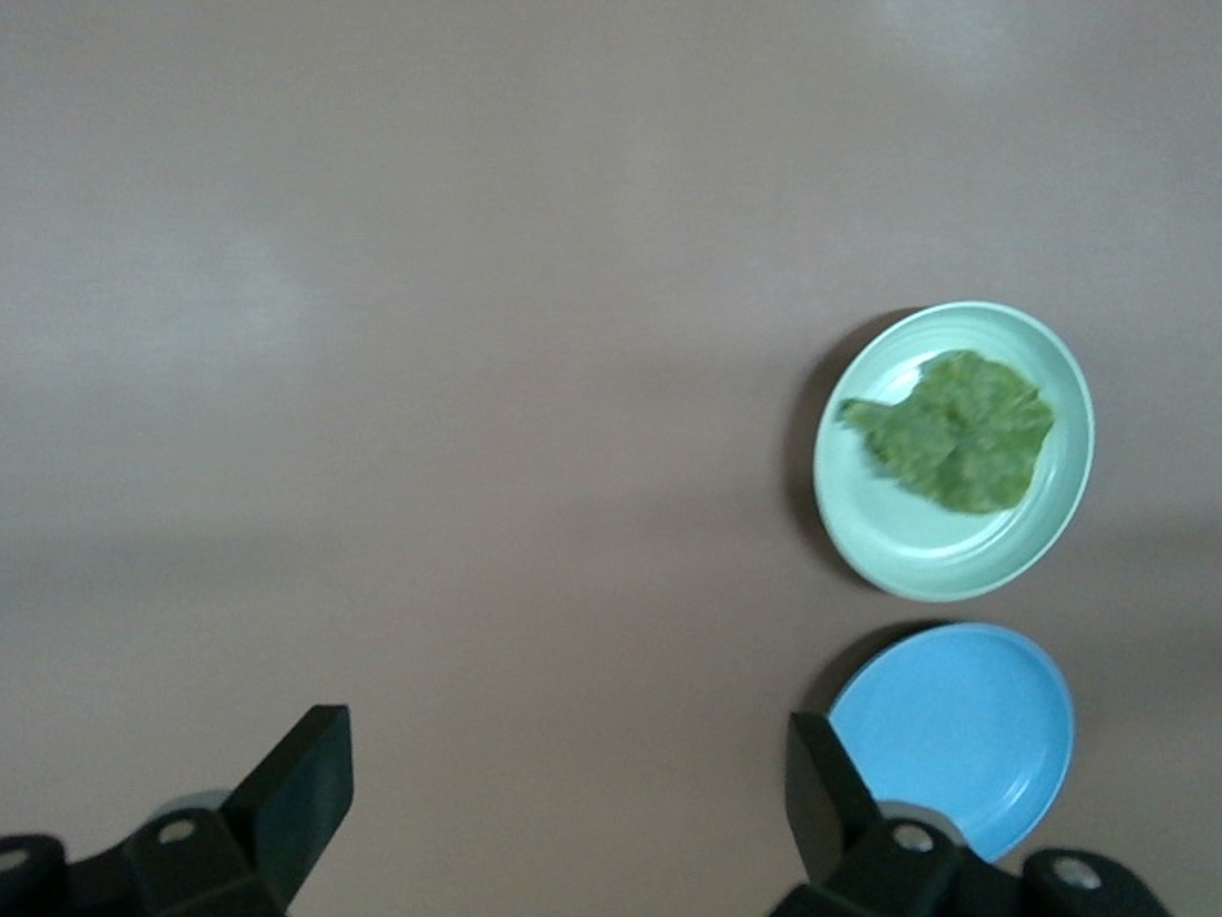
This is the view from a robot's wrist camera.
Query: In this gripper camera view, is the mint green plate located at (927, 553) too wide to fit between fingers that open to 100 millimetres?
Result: yes
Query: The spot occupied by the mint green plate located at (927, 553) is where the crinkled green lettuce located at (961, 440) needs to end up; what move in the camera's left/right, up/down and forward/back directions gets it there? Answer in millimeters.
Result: left 18 millimetres, down 76 millimetres, forward 11 millimetres
